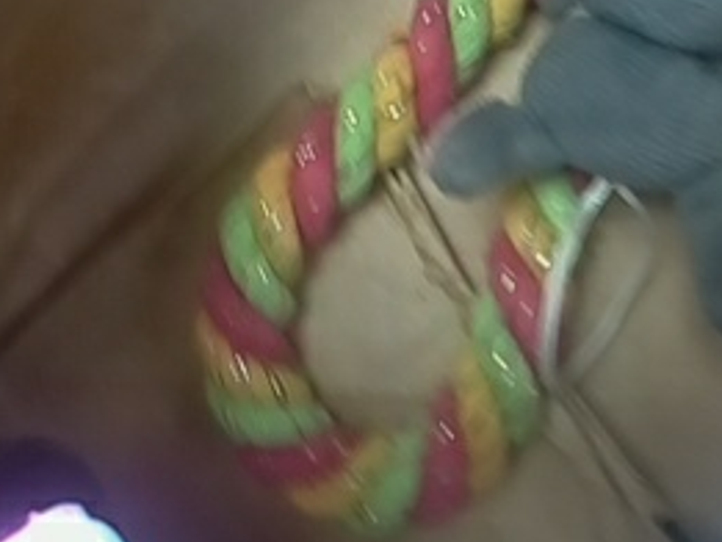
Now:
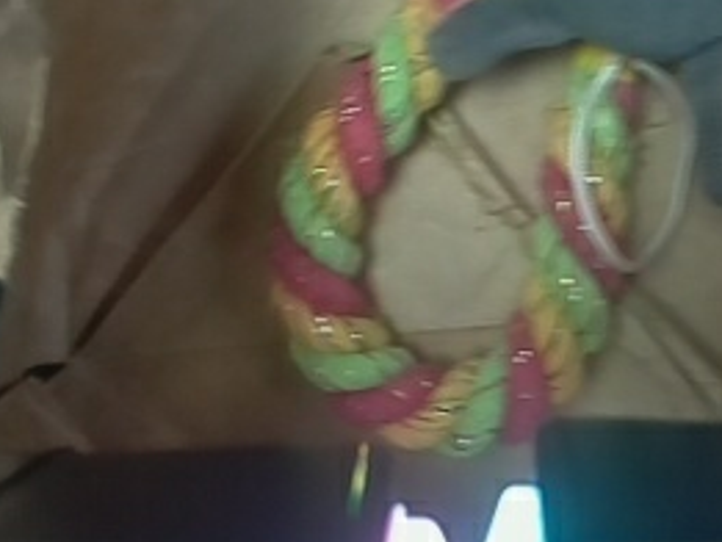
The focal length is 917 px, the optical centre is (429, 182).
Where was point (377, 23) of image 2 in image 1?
[348, 71]
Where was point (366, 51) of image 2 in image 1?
[333, 97]
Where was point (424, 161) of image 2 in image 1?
[374, 218]
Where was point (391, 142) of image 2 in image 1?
[343, 193]
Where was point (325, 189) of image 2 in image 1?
[269, 231]
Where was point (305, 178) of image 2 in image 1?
[252, 217]
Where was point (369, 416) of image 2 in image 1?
[278, 474]
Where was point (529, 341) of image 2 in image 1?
[454, 420]
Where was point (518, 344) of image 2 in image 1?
[442, 421]
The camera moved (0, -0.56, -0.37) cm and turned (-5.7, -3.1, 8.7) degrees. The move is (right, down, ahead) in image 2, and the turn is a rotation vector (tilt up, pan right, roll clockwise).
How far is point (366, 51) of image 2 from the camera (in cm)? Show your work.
Match in image 1: (333, 97)
Lens distortion: small
With the camera's turn undone = (333, 97) rotated by (5.7, 3.1, -8.7) degrees = (363, 17)
Disparity in y = 17 − 51 = -34 px
Pixels from centre = 17 − 182 = -165 px
Depth = (focal length × move down − pixels from centre × move ahead) / disparity = (917 × (-0.56) − (-165) × (-0.37)) / (-34) = (-513.52 − 61.05) / (-34) = -574.57 / (-34) = 16.9 cm
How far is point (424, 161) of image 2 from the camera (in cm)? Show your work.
Match in image 1: (374, 218)
Lens distortion: small
With the camera's turn undone = (374, 218) rotated by (5.7, 3.1, -8.7) degrees = (423, 131)
Disparity in y = 131 − 161 = -30 px
Pixels from centre = 131 − 182 = -51 px
Depth = (focal length × move down − pixels from centre × move ahead) / disparity = (917 × (-0.56) − (-51) × (-0.37)) / (-30) = (-513.52 − 18.87) / (-30) = -532.39 / (-30) = 17.7 cm
